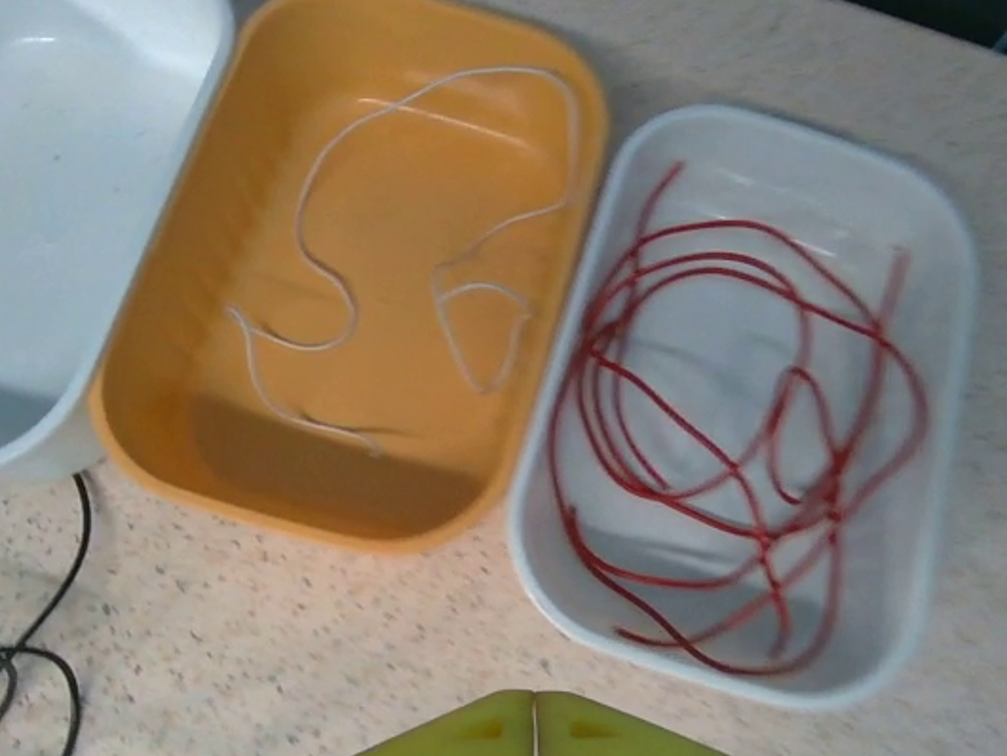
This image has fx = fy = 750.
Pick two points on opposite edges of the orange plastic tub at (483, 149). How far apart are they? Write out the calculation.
Real span ≈ 16.0 cm
Edges: (169, 207), (554, 324)
Apparent span = sqrt((554 - 169)^2 + (324 - 207)^2) = 402 px
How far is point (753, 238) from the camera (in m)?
0.381
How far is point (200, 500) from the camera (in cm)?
26.5
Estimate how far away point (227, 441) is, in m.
0.332
